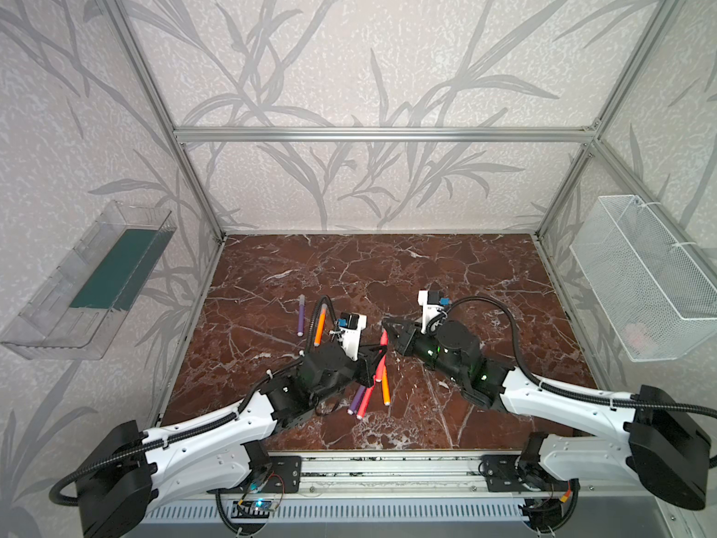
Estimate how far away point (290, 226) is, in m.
1.269
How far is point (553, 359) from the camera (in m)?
0.932
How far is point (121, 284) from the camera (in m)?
0.629
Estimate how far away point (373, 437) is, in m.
0.809
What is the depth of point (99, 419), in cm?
72.9
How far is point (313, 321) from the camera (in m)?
0.573
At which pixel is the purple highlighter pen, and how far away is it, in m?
(300, 329), 0.977 m
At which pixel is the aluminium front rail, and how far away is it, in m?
(323, 475), 0.764 m
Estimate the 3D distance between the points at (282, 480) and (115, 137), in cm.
85.6
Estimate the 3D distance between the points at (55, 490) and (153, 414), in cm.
52.8
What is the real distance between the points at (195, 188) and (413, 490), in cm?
103.5
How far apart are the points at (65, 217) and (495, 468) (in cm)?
102.1
